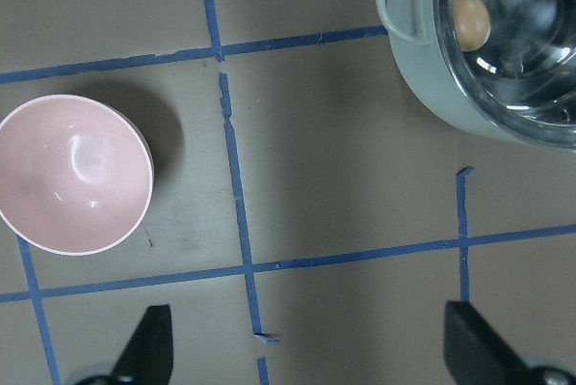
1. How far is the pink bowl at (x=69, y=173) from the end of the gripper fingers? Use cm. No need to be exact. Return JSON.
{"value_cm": 37}
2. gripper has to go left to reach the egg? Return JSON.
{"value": false}
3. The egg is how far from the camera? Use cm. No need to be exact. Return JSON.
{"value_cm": 37}
